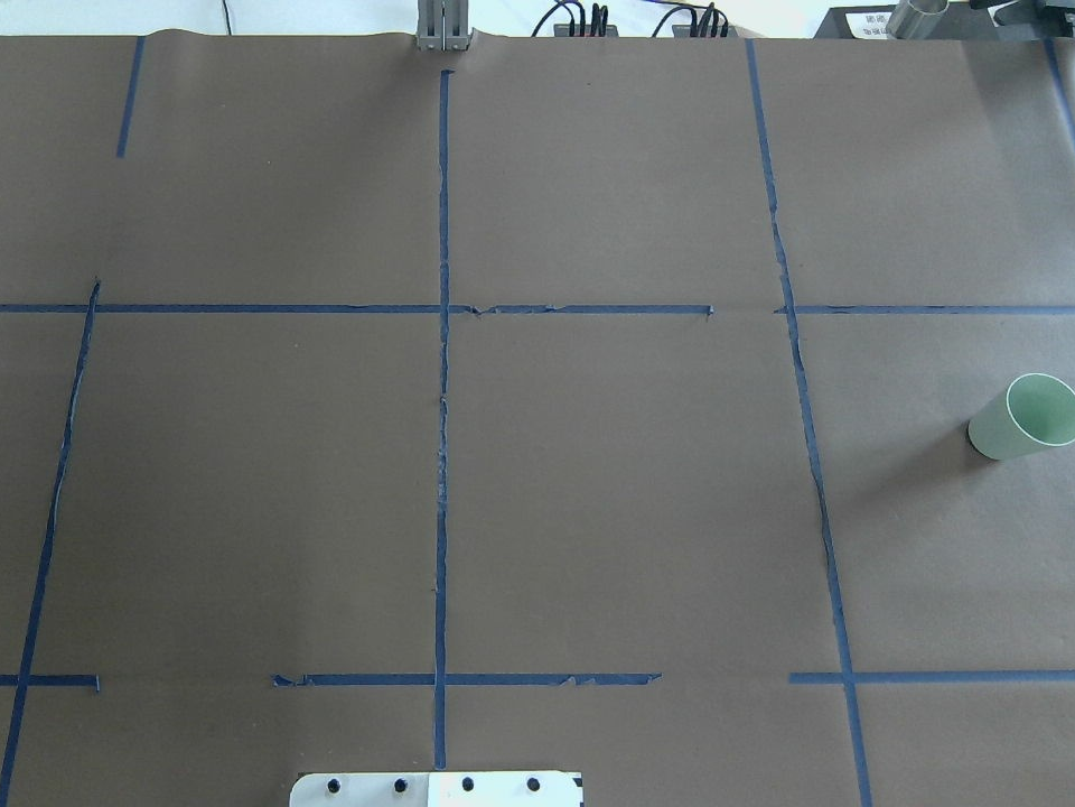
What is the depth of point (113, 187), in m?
0.950
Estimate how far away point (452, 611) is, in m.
0.782
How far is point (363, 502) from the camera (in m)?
0.818
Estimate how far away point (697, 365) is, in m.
0.881
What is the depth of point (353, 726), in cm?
73.7
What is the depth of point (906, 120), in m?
0.995
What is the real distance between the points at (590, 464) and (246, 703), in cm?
42.1
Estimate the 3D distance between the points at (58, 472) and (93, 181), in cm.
37.4
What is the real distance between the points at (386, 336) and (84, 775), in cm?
52.5
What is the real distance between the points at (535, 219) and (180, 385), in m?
0.456
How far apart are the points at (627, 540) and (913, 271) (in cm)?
48.7
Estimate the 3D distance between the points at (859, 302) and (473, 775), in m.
0.671
